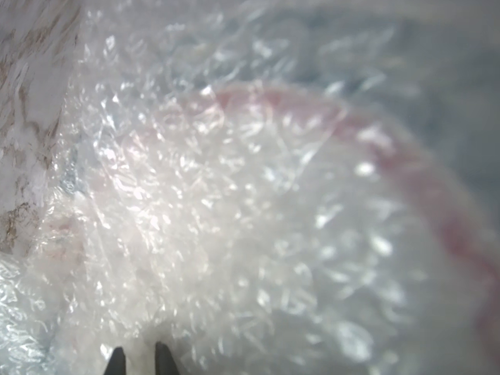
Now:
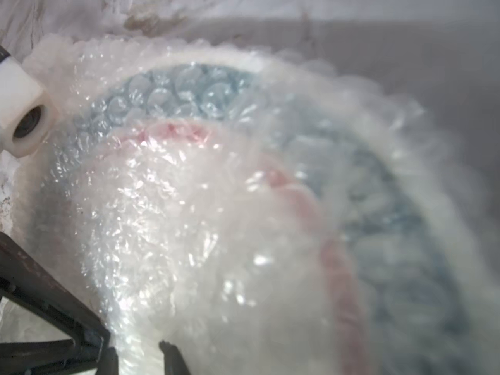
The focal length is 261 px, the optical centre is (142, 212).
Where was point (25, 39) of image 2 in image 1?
[69, 40]
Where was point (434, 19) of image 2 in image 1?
out of view
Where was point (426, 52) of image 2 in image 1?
out of view
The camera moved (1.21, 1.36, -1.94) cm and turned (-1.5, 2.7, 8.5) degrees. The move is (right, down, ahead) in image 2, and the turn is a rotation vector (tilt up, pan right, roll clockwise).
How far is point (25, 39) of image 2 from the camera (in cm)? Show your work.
In image 1: (69, 40)
Lens distortion: small, but non-square pixels can throw off triangulation
Depth: about 20.4 cm
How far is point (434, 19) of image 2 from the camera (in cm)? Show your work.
In image 1: out of view, so can't triangulate
Depth: about 6.6 cm
